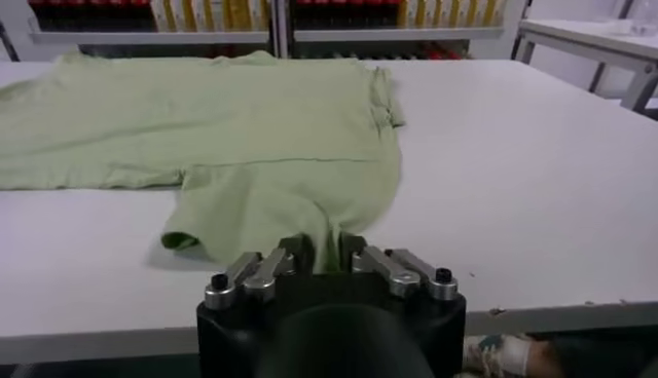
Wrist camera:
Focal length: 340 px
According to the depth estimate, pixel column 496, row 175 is 37 centimeters from the camera.
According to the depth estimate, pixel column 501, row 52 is 151 centimeters from the camera.
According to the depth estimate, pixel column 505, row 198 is 33 centimeters from the camera.
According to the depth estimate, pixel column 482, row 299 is 24 centimeters from the camera.
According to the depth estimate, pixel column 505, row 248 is 28 centimeters from the camera.
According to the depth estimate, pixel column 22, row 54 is 146 centimeters from the camera.
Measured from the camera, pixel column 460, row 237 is 29 centimeters away.
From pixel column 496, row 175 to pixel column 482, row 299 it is 18 centimeters.
